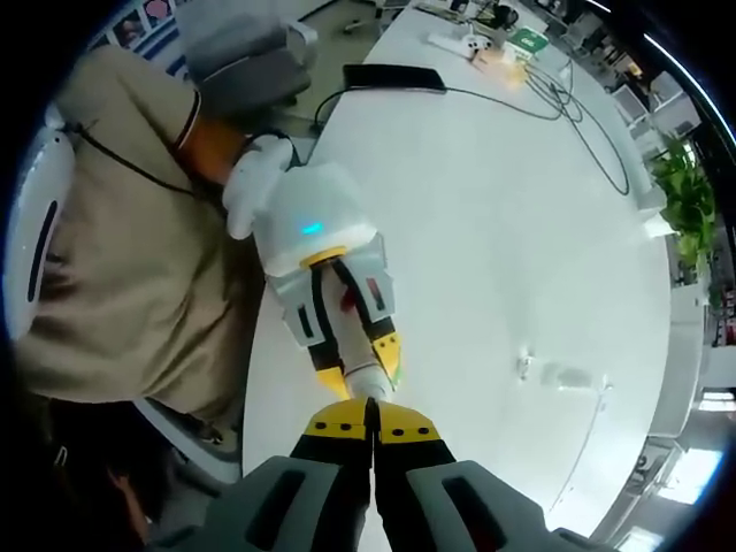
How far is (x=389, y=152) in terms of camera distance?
26.6cm

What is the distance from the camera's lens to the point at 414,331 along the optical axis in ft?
0.79

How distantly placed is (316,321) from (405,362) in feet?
0.35

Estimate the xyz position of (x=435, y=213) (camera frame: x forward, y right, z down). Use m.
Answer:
(0.263, 0.064, -0.080)

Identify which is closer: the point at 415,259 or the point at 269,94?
the point at 415,259

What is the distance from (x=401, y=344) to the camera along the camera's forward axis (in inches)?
9.39

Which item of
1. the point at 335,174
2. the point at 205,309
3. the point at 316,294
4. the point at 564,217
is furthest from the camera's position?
the point at 564,217

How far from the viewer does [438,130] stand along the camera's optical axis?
0.929ft

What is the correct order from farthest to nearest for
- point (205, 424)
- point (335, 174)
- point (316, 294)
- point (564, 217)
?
point (564, 217) → point (205, 424) → point (316, 294) → point (335, 174)

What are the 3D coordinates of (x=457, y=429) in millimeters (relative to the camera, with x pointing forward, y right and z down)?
(235, 91, 167)

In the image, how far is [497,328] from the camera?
0.26 meters

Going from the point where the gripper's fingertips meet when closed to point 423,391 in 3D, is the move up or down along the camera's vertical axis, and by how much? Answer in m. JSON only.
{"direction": "down", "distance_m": 0.057}

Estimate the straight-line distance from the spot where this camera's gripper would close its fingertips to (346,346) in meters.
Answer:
0.06

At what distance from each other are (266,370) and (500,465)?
1.064 feet

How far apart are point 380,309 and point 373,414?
9.6 centimetres

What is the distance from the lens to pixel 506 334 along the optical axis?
0.847 feet

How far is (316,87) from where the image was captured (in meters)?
1.03

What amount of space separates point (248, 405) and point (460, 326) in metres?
0.24

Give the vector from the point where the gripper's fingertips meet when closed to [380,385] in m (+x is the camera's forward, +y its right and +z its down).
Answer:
(0.012, -0.010, 0.006)

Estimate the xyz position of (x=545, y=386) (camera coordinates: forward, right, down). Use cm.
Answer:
(25.9, 23.2, 14.3)

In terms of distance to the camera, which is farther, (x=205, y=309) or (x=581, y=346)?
(x=581, y=346)

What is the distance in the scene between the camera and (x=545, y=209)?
29.6 centimetres

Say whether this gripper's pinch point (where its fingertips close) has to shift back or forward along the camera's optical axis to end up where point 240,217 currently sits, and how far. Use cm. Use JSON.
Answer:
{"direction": "back", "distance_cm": 2.2}

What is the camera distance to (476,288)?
0.849 feet

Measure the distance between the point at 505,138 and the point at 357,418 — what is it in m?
0.42

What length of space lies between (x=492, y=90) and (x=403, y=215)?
37.4 centimetres

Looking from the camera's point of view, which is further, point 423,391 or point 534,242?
point 534,242
